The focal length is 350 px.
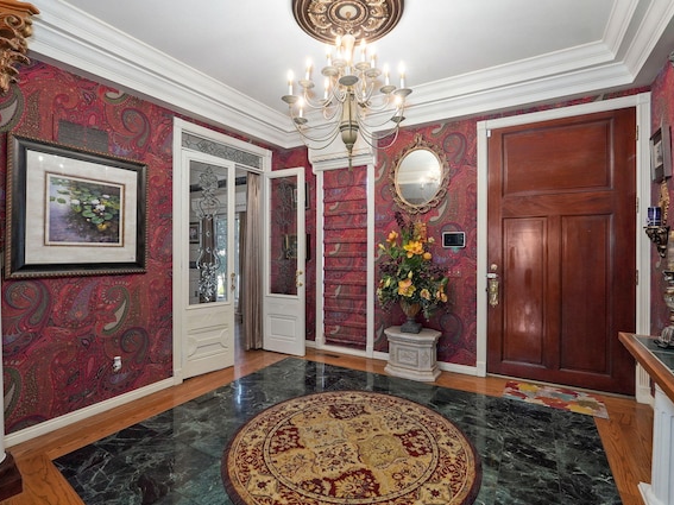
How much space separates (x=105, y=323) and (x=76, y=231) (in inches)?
30.5

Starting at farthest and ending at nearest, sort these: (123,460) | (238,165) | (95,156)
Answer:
1. (238,165)
2. (95,156)
3. (123,460)

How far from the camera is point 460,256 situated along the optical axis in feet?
12.0

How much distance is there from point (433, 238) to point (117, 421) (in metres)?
3.22

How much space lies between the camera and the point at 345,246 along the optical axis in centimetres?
438

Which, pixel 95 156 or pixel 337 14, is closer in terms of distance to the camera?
pixel 337 14

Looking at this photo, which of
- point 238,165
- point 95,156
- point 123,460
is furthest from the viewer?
point 238,165

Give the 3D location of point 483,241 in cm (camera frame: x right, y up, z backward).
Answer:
(149, 11, -352)

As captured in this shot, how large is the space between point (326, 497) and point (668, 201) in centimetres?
297

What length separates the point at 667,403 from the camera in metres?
1.61

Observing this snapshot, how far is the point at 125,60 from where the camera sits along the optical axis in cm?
276

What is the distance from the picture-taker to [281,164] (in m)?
4.78

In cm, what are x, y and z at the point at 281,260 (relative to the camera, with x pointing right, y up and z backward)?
(-72, -11, -455)

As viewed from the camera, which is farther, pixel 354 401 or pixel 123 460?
pixel 354 401

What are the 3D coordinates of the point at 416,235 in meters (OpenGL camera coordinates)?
(0.84, 0.18, -3.68)

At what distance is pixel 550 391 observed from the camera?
3125mm

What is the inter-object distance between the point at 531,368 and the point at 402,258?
5.35 feet

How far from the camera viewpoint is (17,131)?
2.41 meters

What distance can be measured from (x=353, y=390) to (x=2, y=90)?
3207mm

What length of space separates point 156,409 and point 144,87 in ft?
8.81

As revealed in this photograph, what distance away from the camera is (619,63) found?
2.75 m

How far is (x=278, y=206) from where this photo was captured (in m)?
4.55
